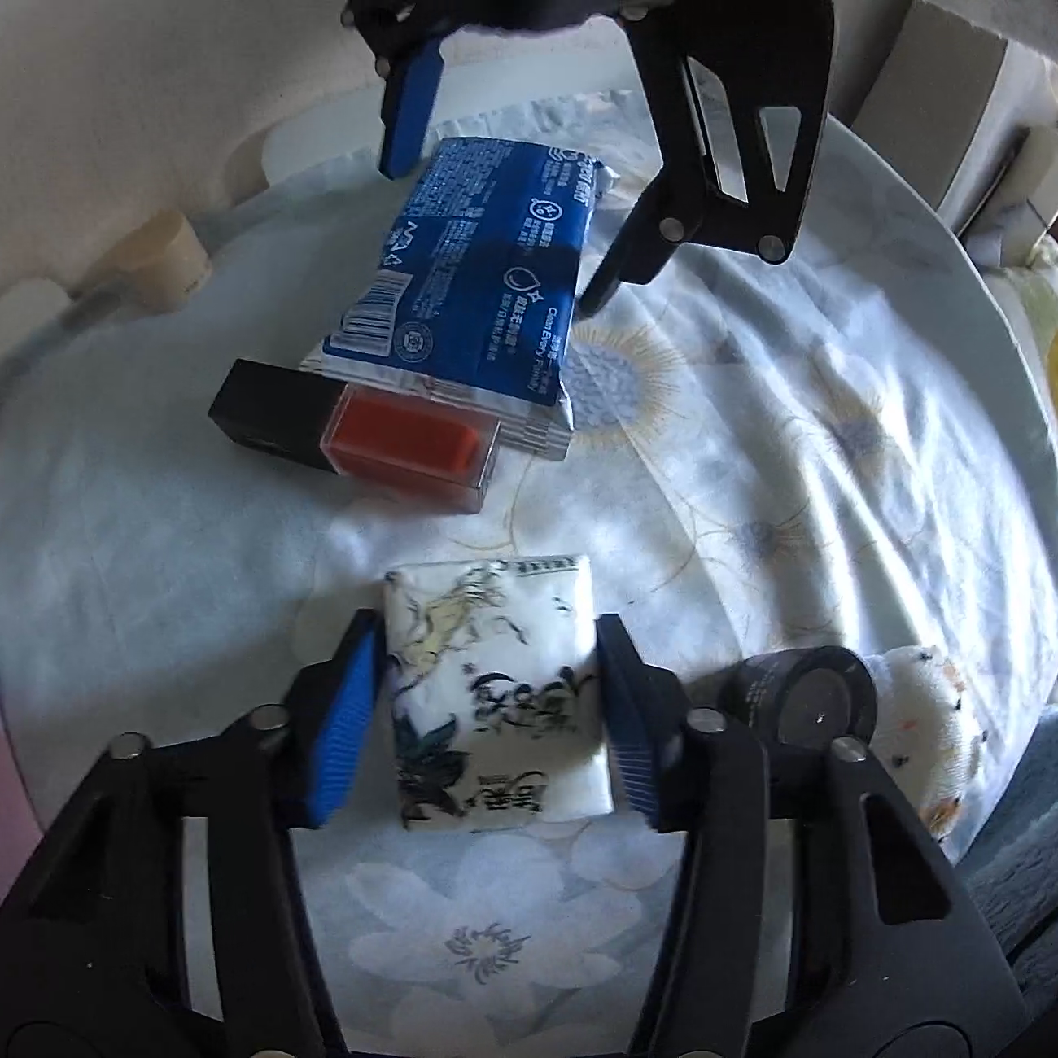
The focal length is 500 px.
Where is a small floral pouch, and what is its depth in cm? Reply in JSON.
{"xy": [499, 740], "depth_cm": 10.1}
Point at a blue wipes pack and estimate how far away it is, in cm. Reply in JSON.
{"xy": [463, 317], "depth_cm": 14.9}
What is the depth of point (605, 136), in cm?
21.7
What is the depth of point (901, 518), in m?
0.15
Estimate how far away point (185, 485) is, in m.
0.15
